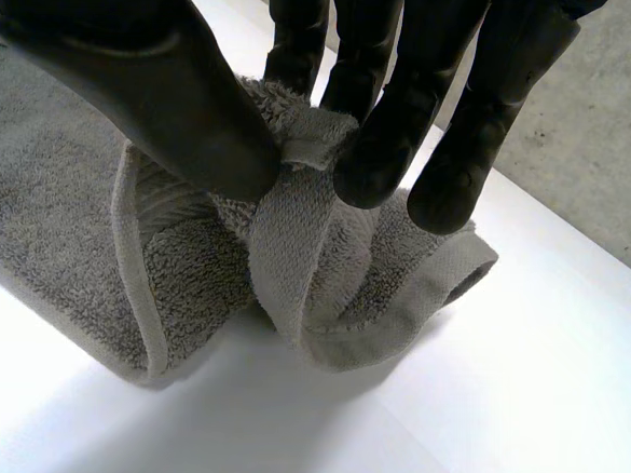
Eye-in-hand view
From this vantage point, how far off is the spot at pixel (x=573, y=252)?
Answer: That's 54 centimetres.
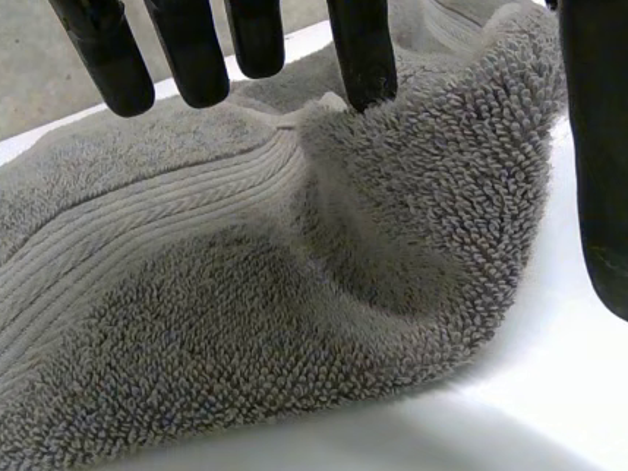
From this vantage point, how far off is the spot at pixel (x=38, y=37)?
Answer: That's 61 centimetres.
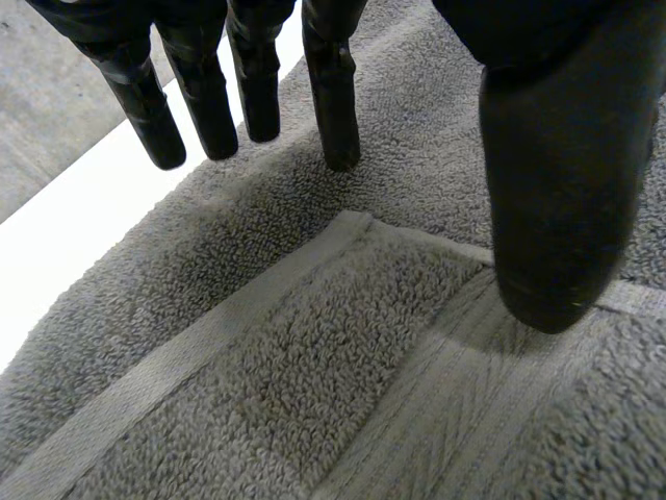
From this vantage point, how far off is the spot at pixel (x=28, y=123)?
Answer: That's 50 centimetres.
